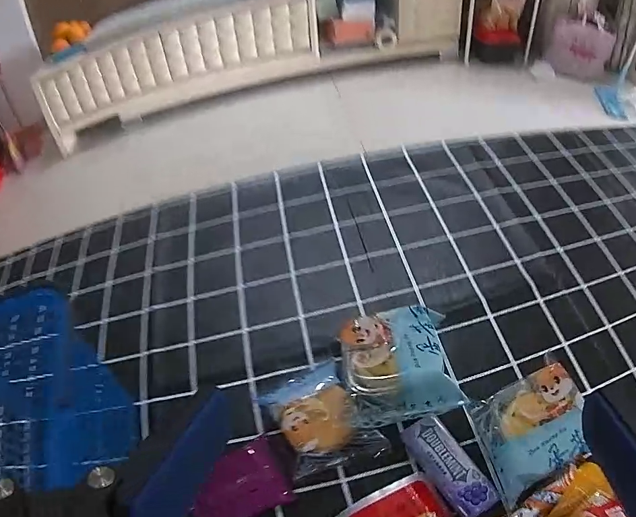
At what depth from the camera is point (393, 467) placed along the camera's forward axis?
0.26m

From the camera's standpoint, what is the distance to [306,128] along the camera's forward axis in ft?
4.21

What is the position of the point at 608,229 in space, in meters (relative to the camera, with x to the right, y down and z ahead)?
(0.302, -0.033, 0.356)

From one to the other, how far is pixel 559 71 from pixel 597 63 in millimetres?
178

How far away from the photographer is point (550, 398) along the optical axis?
0.761 feet

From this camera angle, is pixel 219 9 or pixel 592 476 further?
pixel 219 9

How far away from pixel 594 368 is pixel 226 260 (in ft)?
1.13

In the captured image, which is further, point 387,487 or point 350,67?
point 350,67

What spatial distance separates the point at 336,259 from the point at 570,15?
1.69 metres

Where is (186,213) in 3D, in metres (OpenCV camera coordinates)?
(-0.149, -0.050, 0.448)

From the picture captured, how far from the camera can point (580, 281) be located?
0.33 meters

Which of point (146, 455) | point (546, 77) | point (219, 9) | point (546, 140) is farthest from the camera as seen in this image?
point (546, 77)

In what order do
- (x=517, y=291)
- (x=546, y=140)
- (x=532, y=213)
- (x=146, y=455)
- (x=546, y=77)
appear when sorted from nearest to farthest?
(x=146, y=455)
(x=517, y=291)
(x=532, y=213)
(x=546, y=140)
(x=546, y=77)

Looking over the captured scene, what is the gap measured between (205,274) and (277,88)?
4.186ft

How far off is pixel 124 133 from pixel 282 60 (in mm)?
675

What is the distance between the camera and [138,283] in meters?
0.39

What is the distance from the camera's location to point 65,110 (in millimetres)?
1342

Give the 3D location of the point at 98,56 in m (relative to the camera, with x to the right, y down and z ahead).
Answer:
(-0.841, -0.713, 1.222)

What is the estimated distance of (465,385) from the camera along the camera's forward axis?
284 mm

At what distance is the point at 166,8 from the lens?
122.0 cm

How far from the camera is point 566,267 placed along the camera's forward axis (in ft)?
1.10

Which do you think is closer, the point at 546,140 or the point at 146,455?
the point at 146,455

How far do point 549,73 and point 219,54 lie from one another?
129.1 cm
